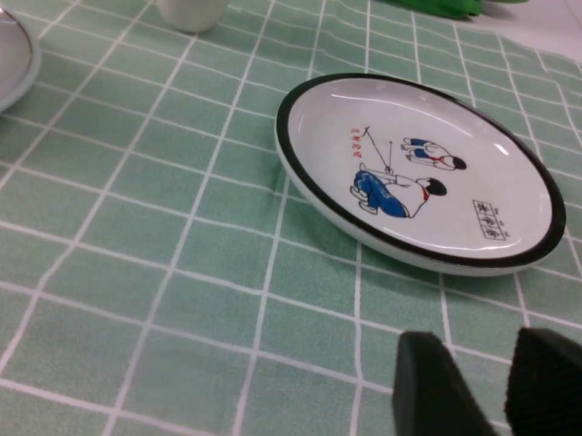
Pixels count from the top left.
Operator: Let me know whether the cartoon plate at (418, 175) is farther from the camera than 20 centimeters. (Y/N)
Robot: Y
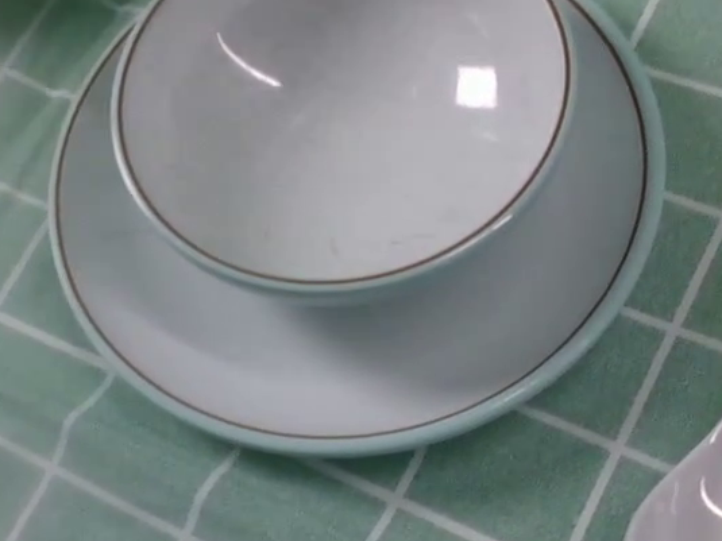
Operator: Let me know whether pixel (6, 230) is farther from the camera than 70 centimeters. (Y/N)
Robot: N
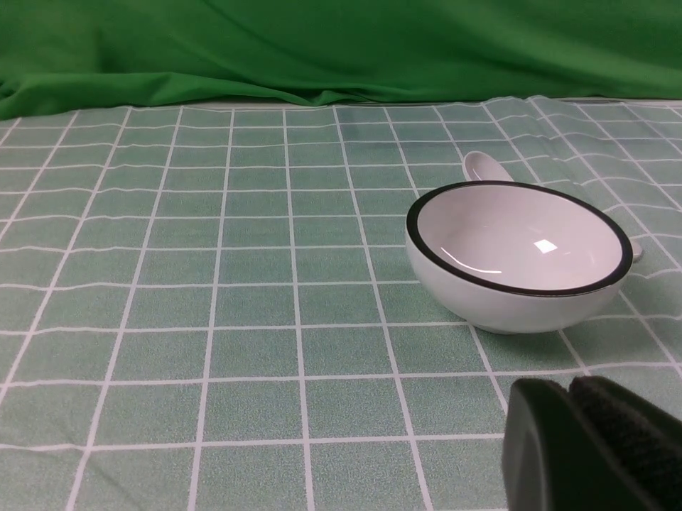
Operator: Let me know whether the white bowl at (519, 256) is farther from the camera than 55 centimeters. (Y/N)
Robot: N
